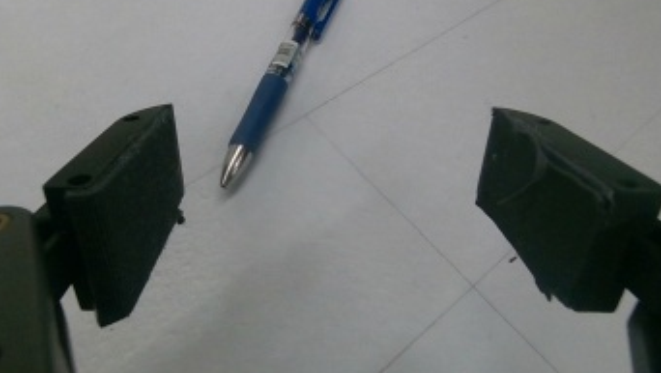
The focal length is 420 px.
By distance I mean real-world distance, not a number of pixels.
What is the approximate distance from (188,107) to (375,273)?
0.105 m

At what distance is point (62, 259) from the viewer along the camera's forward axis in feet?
0.233

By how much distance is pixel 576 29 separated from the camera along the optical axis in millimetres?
216

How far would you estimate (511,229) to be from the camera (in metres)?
0.097

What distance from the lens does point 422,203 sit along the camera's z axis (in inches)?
6.34

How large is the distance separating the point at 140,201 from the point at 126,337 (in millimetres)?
68

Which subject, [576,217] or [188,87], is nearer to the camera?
[576,217]

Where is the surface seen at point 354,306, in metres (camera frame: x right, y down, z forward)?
(0.008, 0.039, 0.140)

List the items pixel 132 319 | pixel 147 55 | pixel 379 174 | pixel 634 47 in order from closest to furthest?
pixel 132 319 < pixel 379 174 < pixel 147 55 < pixel 634 47

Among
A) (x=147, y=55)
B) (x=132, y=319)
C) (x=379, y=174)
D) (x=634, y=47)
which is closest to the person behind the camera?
(x=132, y=319)

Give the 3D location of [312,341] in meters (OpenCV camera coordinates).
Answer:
(-0.006, 0.049, 0.133)

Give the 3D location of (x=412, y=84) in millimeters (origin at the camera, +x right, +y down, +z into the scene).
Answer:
(37, -47, 192)

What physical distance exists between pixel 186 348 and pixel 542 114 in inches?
6.66

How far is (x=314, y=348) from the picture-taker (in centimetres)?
13.2

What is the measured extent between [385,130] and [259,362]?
0.333 ft

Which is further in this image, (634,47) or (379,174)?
(634,47)

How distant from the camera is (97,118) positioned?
6.71 inches

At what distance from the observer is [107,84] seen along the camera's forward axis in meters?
0.181

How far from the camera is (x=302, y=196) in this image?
0.159 m

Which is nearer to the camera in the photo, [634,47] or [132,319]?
[132,319]

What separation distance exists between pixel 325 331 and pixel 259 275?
0.028 metres

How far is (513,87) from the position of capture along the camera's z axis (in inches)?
7.63

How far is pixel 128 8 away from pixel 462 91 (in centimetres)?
17.1
